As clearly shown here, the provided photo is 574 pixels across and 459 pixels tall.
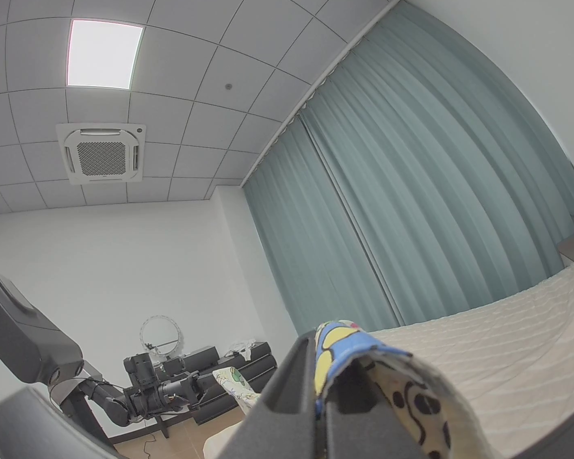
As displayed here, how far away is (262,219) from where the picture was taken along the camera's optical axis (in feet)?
10.288

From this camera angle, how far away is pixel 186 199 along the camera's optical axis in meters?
3.283

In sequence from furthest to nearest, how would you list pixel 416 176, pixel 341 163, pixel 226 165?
pixel 226 165 → pixel 341 163 → pixel 416 176

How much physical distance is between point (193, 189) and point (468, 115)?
342.6 centimetres

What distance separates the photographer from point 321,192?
219.4 cm

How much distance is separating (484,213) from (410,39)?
1596mm

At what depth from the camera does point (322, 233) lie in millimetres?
2229

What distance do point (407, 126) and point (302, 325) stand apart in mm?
2602

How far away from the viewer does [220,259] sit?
10.271ft

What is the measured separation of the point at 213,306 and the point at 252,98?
2.624 m

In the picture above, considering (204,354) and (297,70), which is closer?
(297,70)

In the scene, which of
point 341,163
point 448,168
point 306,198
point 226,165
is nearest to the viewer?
point 448,168

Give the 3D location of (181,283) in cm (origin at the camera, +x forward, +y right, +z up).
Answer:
(269.3, -143.4, -72.4)

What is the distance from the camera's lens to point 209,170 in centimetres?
286.1

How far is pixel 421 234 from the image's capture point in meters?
1.438

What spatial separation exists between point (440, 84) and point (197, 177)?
9.984ft

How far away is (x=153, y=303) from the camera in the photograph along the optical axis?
238.8 centimetres

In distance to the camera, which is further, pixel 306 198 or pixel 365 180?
pixel 306 198

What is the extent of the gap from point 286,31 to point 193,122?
50.88 inches

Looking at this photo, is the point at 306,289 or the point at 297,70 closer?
the point at 297,70

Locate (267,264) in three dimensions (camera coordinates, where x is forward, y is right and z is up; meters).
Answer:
(3.082, -0.296, -0.514)

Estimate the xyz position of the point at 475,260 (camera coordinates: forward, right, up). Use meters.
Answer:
(1.131, 1.324, -0.236)

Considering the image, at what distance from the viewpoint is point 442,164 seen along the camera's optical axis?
4.087 feet
